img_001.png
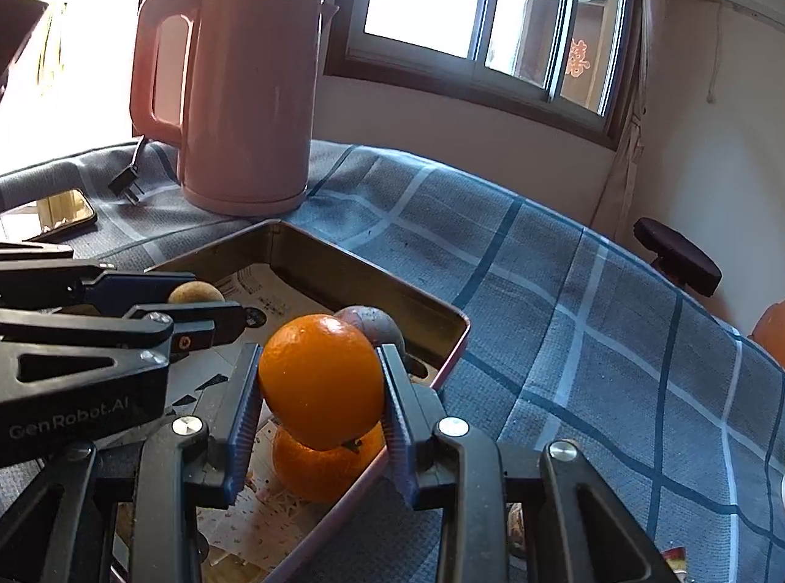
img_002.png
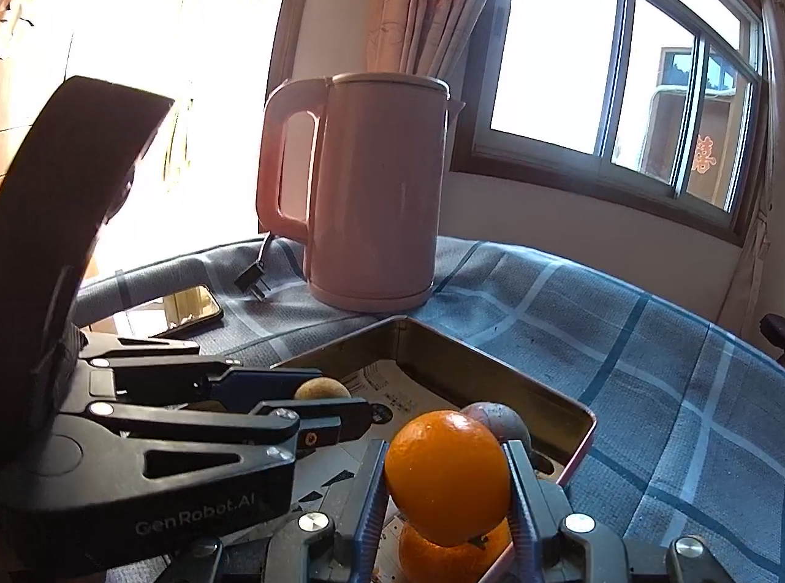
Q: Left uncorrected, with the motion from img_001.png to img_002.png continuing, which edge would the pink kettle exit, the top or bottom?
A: bottom
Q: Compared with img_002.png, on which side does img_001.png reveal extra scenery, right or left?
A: right
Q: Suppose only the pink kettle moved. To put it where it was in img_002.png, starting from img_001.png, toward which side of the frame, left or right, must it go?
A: right
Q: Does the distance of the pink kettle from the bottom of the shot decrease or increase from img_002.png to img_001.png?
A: increase
